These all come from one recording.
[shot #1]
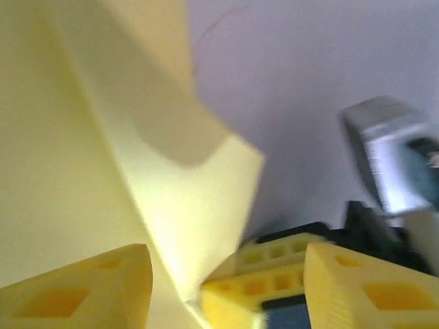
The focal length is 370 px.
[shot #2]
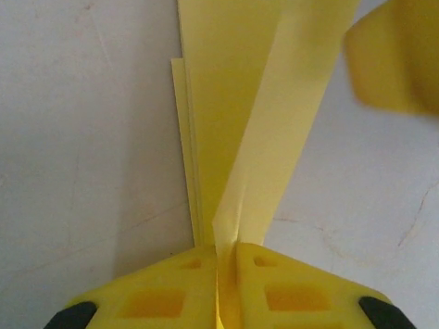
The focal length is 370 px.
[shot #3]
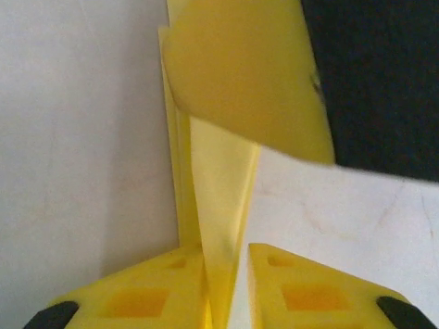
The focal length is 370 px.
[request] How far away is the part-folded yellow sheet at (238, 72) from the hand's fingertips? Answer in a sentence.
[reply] From the end effector fingertips to the part-folded yellow sheet at (238, 72) it is 0.059 m.
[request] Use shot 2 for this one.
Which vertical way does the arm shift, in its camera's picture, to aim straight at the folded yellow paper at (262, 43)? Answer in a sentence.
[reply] To face the folded yellow paper at (262, 43) head-on, the arm should shift in its camera frame up.
